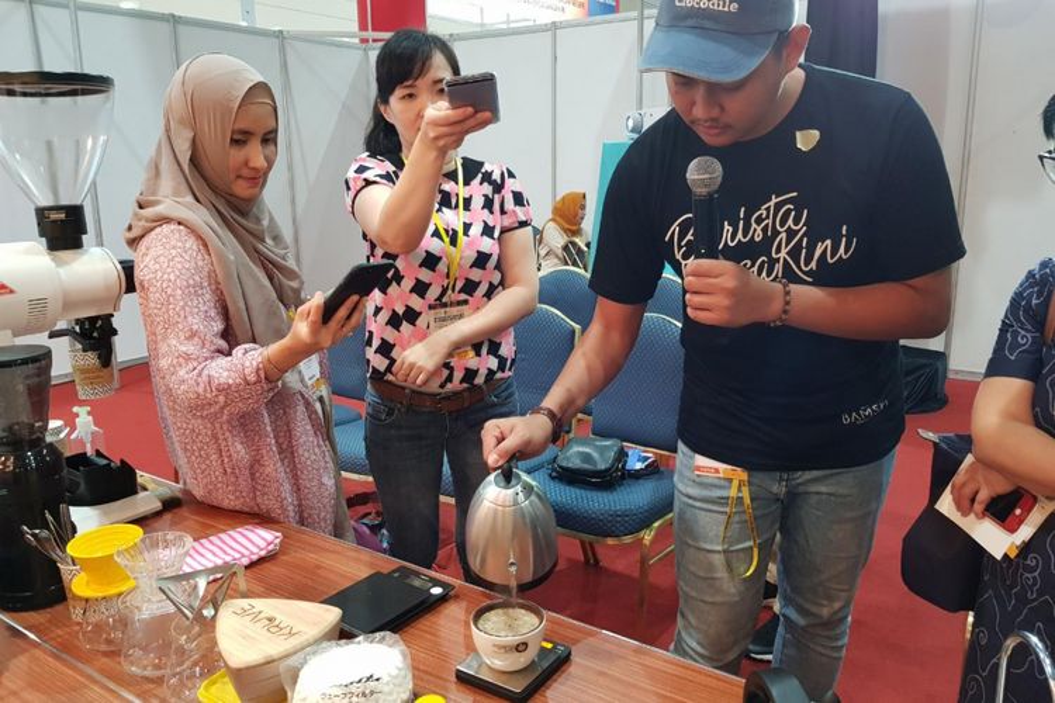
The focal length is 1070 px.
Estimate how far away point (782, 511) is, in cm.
180.7
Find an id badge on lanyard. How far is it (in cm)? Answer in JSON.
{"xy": [453, 252], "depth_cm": 210.2}
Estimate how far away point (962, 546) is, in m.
1.73
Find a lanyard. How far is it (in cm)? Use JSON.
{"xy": [443, 232], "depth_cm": 209.0}
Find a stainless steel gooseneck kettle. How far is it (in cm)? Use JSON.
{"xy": [511, 532], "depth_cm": 144.7}
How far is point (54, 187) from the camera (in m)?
2.00
